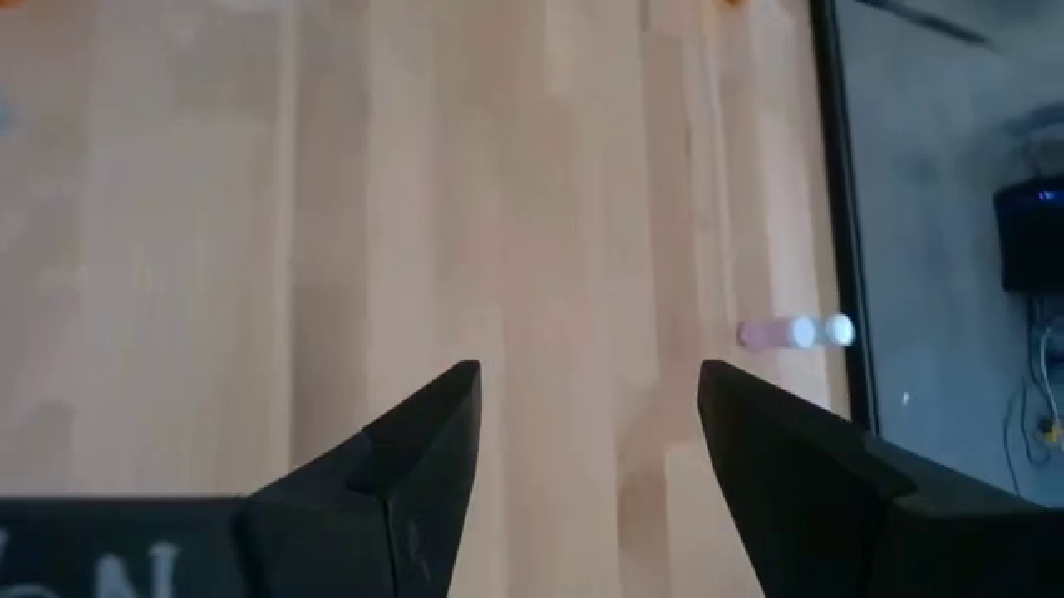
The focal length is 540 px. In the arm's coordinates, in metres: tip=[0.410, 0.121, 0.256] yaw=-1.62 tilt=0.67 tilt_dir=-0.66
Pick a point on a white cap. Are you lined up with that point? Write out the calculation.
White cap: pixel (840, 333)
Going straight down, the gripper lands at: (378, 392)
Gap right in the picture ≈ 0.377 m
Gap up in the picture ≈ 0.051 m
Picture right, in the arm's axes = (cos(yaw), sin(yaw)) = (cos(-1.62), sin(-1.62)) = (-0.049, -0.999)
Picture up, in the arm's axes = (-sin(yaw), cos(yaw)) = (0.999, -0.049)
Move = gap right · picture right + gap up · picture up = 0.377 · (-0.049, -0.999) + 0.051 · (0.999, -0.049) = (0.032, -0.379) m
New position = tip + move = (0.410, 0.121) + (0.032, -0.379) = (0.442, -0.258) m
Distance to move = √(0.032² + (-0.379)²) = 0.380 m
Lined up (within 0.02 m)? 0.380 ≥ 0.02, so no
